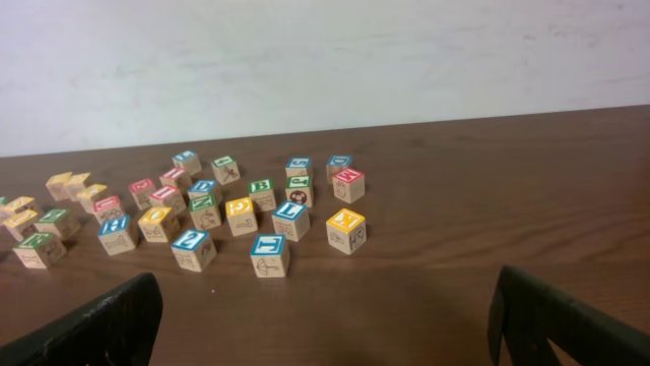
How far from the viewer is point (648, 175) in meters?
0.394

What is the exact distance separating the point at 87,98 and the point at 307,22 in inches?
17.37

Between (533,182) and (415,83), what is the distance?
25.3cm

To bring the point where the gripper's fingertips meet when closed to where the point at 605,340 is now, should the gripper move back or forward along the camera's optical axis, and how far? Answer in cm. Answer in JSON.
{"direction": "back", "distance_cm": 3.7}

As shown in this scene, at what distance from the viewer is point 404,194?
41.5 cm

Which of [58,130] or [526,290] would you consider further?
[58,130]

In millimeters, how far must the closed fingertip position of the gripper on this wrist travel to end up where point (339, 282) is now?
222

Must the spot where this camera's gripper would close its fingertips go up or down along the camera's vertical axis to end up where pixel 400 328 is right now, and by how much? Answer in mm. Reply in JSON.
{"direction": "down", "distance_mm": 83}

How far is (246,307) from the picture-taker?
296 millimetres

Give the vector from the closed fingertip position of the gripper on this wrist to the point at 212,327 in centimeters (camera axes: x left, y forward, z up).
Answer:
(9.4, 18.7, -9.1)

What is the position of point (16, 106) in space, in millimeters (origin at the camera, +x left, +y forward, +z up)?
(596, 638, 147)

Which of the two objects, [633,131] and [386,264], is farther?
[633,131]

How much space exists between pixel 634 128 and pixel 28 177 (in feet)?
3.334

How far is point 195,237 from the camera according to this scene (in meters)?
0.342

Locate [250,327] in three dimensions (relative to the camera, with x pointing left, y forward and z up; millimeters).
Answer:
(60, 278, -124)

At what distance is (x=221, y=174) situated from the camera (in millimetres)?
480

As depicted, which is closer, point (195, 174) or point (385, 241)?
point (385, 241)

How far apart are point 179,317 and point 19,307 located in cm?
17.9

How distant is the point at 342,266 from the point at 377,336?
3.13 inches

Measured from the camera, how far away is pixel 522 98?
0.563 m

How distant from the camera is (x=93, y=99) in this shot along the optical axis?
62.0 cm

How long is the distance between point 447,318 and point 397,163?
0.262 meters

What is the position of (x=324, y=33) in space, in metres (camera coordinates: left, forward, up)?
(-0.004, 0.532, 0.240)

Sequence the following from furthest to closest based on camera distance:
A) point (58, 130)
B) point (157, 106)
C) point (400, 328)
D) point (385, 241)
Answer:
point (58, 130), point (157, 106), point (385, 241), point (400, 328)

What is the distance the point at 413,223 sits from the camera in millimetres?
367

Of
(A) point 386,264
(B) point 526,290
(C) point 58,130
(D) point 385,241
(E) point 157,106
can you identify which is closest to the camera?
(B) point 526,290

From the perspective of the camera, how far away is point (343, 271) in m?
0.319
